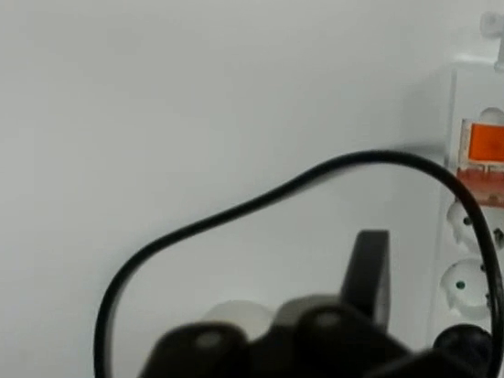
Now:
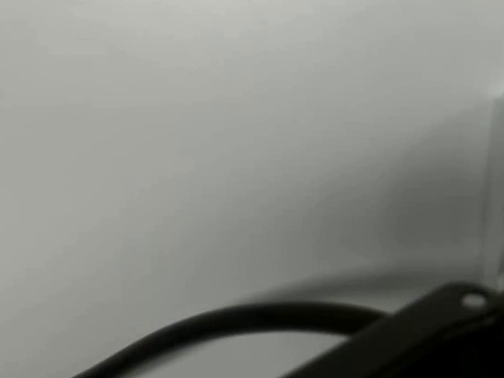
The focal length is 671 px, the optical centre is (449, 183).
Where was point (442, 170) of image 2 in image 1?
[422, 98]
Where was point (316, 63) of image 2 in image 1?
[361, 45]
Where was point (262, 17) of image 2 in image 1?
[335, 23]
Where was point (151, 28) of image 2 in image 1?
[283, 28]
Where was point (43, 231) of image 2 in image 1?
[233, 124]
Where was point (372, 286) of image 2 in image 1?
[389, 155]
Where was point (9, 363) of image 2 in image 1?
[217, 187]
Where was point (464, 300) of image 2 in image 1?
on the gripper
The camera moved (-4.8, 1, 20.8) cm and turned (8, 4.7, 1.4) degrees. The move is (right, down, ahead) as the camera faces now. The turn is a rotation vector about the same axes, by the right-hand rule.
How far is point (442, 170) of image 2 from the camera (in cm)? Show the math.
Same point in image 1: (422, 98)
Lens distortion: small
With the camera's turn undone = (422, 98) rotated by (-8, -4.7, -1.4) degrees = (366, 193)
Disparity in x = 366 - 442 = -76 px
Pixels from centre = 366 - 449 = -83 px
Depth = (focal length · move right - pixels from centre · move ahead) / disparity = (671 · (-4.8) - (-83) · 20.8) / (-76) = (-3220.8 - (-1726.4)) / (-76) = -1494.4 / (-76) = 19.7 cm
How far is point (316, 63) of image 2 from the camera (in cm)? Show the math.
Same point in image 1: (361, 45)
Lens distortion: small
With the camera's turn undone = (361, 45) rotated by (-8, -4.7, -1.4) degrees = (304, 142)
Disparity in y = 142 - 63 = 79 px
Pixels from centre = 142 - 183 = -41 px
Depth = (focal length · move down - pixels from centre · move ahead) / disparity = (671 · 1 - (-41) · 20.8) / 79 = (671 - (-852.8)) / 79 = 1523.8 / 79 = 19.3 cm
